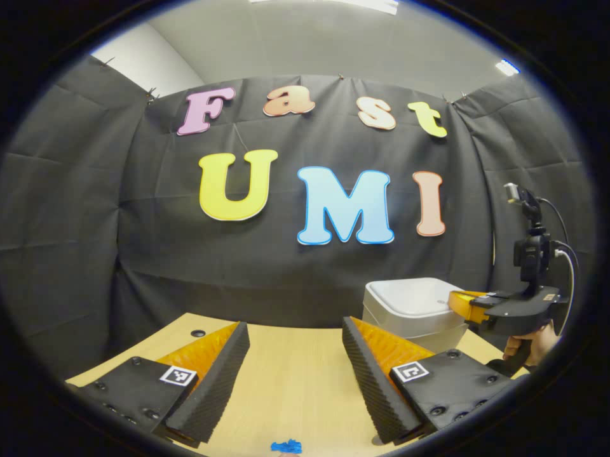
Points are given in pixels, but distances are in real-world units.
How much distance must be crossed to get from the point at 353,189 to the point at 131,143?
4.207 ft

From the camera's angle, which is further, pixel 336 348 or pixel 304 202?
pixel 304 202

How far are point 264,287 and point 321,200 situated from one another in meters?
0.457

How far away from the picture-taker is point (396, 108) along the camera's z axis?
87.2 cm

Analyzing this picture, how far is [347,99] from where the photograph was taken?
34.19 inches

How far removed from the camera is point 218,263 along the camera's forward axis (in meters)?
0.764

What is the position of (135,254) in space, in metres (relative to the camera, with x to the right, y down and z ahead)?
(-0.847, 0.142, 0.747)

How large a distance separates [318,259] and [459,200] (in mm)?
825

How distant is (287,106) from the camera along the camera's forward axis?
0.868m

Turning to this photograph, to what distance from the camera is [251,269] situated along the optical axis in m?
0.766

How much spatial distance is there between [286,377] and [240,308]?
0.412 metres

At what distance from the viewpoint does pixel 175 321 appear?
2.150ft

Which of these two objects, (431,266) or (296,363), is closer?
(296,363)

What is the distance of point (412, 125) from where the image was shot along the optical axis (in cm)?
84.6

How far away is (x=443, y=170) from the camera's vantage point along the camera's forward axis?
85.3 centimetres

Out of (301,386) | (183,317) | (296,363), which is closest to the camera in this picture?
(301,386)

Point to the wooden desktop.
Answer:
[292,374]

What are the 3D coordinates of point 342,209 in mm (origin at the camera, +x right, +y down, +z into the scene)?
(152, -85, 802)
